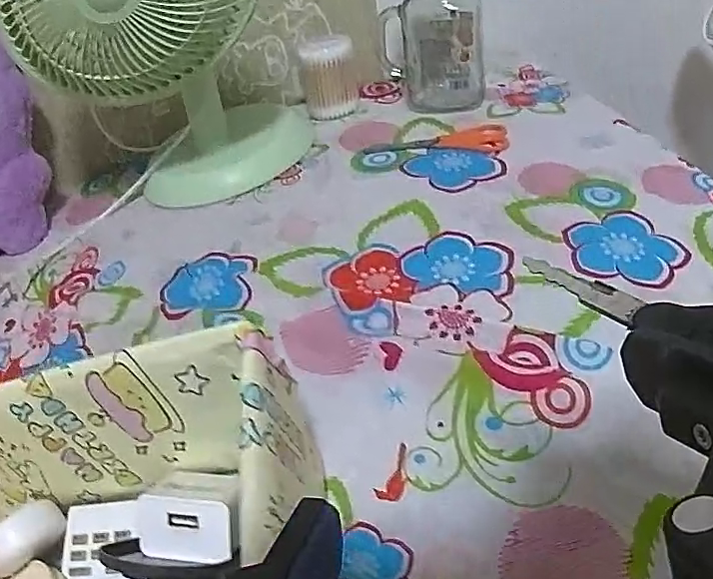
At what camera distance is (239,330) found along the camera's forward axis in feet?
0.775

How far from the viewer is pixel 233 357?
0.241 m

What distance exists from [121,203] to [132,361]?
0.372 metres

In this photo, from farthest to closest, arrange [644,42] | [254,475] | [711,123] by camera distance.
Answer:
1. [711,123]
2. [644,42]
3. [254,475]

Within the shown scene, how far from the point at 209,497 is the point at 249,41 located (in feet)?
1.728

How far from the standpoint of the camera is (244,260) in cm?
44.9

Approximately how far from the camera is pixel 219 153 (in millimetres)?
554

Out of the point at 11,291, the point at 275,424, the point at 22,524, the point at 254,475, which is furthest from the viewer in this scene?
the point at 11,291

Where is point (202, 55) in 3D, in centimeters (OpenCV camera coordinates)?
(-12.4, -17.7, 43.6)

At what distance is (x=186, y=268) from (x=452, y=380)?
0.231 meters

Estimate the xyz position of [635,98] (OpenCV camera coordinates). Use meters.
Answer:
(0.386, -0.286, 0.790)

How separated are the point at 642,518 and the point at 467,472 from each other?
84 millimetres

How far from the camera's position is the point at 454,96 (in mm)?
567

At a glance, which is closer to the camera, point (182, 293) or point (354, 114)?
point (182, 293)

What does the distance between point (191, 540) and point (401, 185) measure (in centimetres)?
33.5

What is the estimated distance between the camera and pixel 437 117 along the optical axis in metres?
0.577

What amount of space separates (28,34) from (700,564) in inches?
19.70

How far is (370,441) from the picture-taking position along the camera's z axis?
0.300 meters

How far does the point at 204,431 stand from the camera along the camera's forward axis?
258 millimetres

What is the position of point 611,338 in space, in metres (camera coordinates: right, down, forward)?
(0.140, 0.027, 0.318)

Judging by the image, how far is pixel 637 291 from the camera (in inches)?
13.43

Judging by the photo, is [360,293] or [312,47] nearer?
[360,293]

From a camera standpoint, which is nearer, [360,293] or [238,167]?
[360,293]
